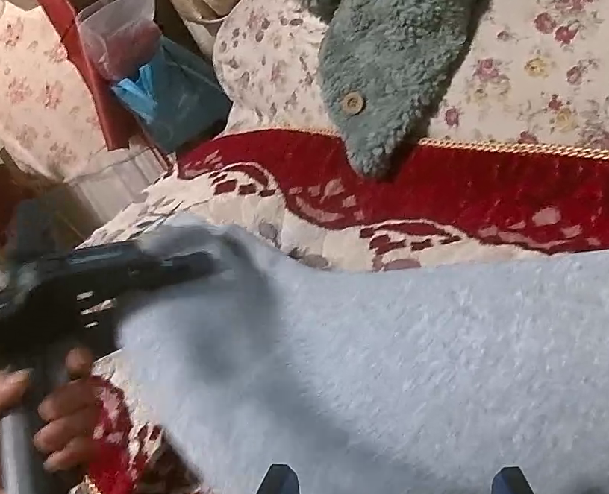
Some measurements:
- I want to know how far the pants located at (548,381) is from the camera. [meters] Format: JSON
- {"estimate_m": 0.174}
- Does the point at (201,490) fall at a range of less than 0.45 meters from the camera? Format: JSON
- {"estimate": true}
